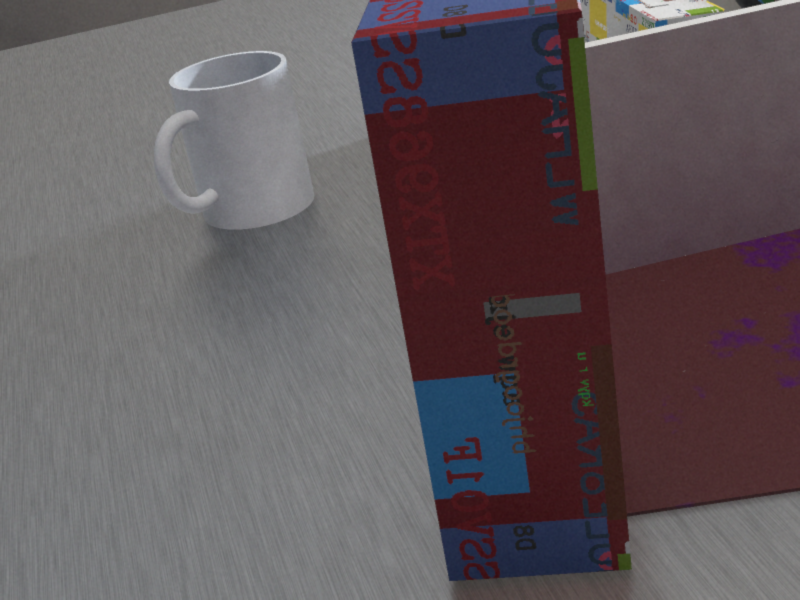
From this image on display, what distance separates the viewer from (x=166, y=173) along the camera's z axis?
2.304 ft

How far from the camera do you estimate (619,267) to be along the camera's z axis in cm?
61.0

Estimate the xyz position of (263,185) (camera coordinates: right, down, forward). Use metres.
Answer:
(-0.084, -0.071, 0.732)

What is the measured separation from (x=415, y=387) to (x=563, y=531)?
0.076 m

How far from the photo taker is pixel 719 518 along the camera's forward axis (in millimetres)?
433

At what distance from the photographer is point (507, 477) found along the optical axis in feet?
1.311

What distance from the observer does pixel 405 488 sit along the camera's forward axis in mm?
480

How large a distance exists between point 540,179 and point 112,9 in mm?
3715

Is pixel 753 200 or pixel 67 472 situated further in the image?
pixel 753 200

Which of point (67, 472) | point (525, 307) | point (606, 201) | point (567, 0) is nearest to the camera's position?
point (567, 0)

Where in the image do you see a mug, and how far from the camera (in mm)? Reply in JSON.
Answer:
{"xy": [237, 141], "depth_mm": 717}

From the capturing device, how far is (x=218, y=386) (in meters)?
0.576

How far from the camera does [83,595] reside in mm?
453

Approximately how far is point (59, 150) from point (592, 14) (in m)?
0.451

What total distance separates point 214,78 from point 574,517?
0.459 meters

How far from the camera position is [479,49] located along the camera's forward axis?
0.331 metres

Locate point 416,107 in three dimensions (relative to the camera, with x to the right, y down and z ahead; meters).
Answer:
(0.005, -0.055, 0.340)
